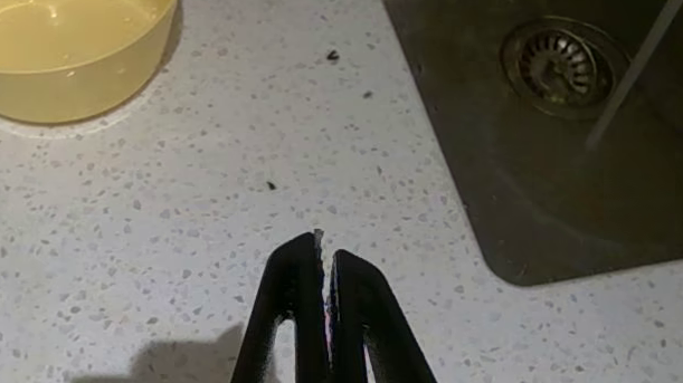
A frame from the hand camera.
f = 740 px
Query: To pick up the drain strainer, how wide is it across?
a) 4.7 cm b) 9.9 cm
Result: b)
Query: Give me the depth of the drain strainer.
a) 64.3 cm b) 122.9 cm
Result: a)
